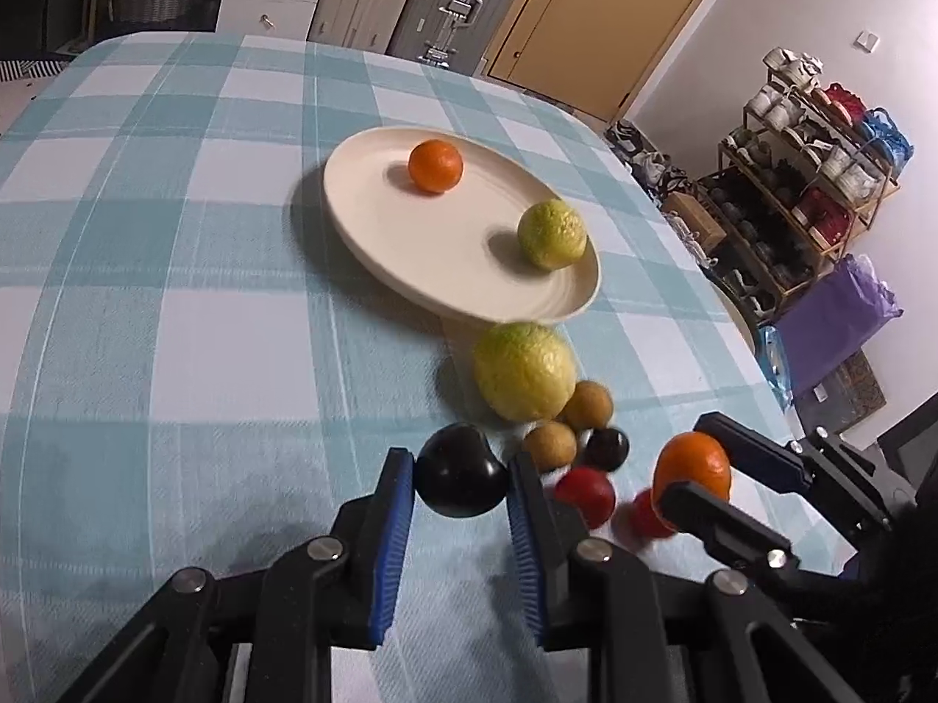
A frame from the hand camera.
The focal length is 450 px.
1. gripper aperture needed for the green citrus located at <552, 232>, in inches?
2 inches
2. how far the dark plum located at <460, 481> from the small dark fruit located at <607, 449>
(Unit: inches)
6 inches
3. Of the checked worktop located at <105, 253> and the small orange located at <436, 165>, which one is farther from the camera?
The small orange
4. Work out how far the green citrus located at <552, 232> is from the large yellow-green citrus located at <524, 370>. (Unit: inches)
5 inches
